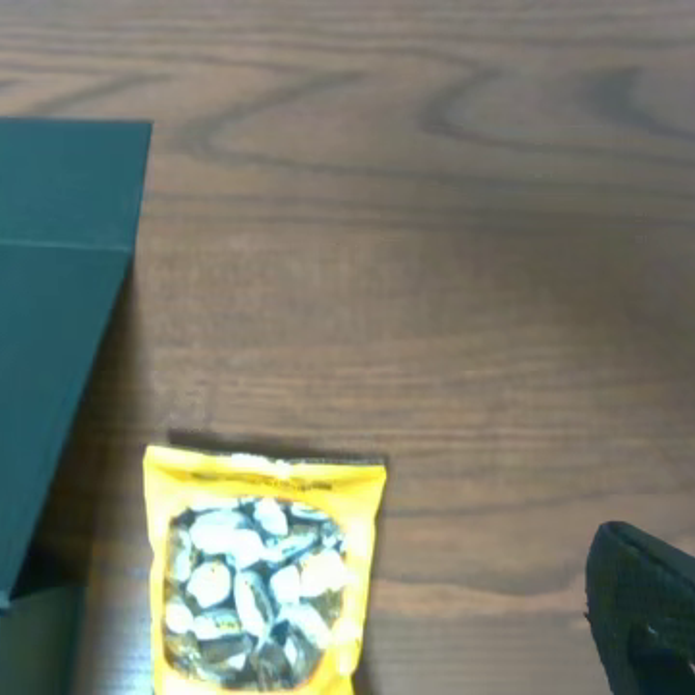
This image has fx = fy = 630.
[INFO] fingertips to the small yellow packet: 18.3 centimeters
